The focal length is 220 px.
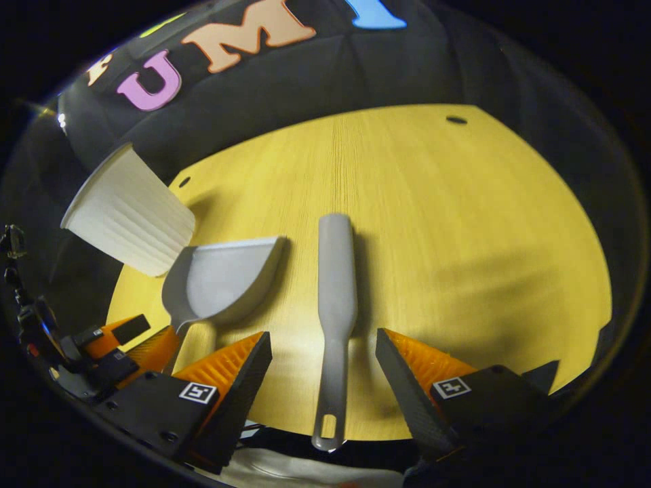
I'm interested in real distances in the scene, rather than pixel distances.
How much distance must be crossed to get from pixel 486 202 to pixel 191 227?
1.383 feet

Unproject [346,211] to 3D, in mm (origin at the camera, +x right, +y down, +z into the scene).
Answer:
(25, -43, 255)

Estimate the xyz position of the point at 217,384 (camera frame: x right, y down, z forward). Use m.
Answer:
(-0.047, 0.069, 0.070)

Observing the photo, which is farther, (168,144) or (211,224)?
(168,144)

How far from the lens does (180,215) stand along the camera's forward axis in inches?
11.42

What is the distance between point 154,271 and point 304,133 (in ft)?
1.31

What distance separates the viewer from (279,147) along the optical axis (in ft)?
1.32

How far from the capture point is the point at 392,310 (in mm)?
179

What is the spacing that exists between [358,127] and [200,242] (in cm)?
35.7

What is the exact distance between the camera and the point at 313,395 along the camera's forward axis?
0.15 m

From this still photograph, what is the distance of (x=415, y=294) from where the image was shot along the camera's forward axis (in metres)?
0.18

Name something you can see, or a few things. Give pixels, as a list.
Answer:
- broom (335, 299)

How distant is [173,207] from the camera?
272 millimetres

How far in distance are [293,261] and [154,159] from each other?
0.67 meters

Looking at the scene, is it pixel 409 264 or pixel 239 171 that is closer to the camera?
pixel 409 264

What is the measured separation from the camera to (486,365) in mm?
123

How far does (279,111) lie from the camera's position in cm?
42.7

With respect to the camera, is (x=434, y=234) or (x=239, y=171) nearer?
(x=434, y=234)
